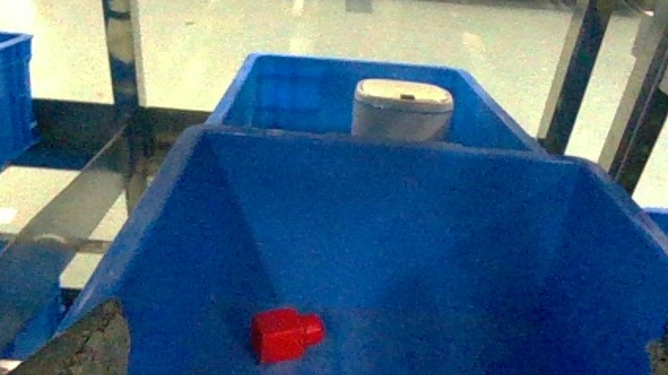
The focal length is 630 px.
<question>How far left/right must the TCP travel to sit in line with the red block? [centimetres]</question>
<answer>left by 5.6 centimeters</answer>
<question>fingertips to the red block, forward component along the gripper's axis only? [centimetres]</question>
<answer>30.8 centimeters</answer>
<question>on the wrist cam picture how far up or down is the red block from where the fingers aim
[centimetres]</question>
<answer>down by 29.9 centimeters</answer>
